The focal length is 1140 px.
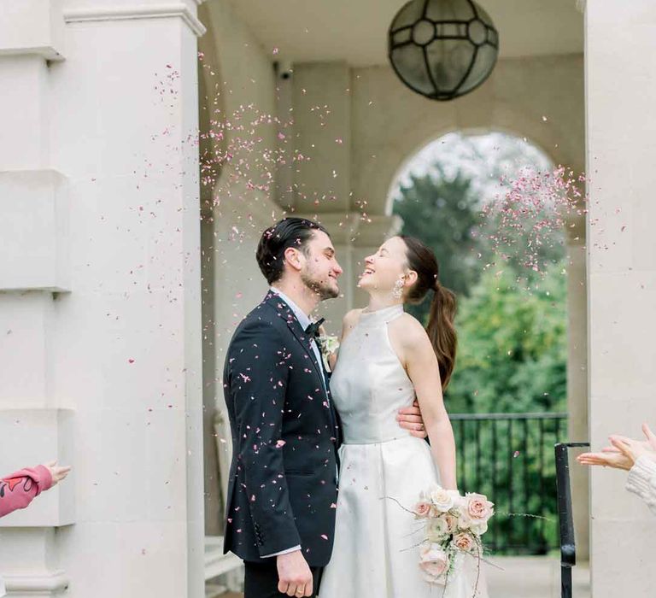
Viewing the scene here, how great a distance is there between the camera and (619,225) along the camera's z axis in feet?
13.3

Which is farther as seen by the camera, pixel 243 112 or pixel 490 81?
pixel 490 81

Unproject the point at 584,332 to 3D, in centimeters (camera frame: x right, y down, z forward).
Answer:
(195, 26, 869)

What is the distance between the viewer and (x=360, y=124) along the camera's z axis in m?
9.02

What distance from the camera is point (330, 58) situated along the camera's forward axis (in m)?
8.63

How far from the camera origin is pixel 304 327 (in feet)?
12.1

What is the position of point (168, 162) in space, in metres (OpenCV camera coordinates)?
(-0.60, -0.51, 4.28)

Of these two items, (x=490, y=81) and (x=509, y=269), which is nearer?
(x=490, y=81)

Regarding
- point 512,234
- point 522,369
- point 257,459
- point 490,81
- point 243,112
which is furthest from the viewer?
point 522,369

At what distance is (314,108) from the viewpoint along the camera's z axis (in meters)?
8.62

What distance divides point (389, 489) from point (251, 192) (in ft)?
12.2

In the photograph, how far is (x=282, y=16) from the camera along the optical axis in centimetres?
756

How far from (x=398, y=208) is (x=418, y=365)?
2252 cm

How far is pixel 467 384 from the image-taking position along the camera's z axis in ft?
70.4

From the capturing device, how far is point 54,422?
13.8 ft

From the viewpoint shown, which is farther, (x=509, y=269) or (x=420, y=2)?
(x=509, y=269)

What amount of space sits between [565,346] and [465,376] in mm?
2064

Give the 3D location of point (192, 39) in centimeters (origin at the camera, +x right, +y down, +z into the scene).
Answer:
(-53, -101, 446)

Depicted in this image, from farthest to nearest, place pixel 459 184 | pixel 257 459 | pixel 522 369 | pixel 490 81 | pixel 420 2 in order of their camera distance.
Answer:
pixel 459 184
pixel 522 369
pixel 490 81
pixel 420 2
pixel 257 459

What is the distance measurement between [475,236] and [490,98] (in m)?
5.13

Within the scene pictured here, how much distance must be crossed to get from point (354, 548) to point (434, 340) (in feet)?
2.54

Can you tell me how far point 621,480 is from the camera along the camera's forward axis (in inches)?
159

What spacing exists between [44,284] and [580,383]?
5152 millimetres
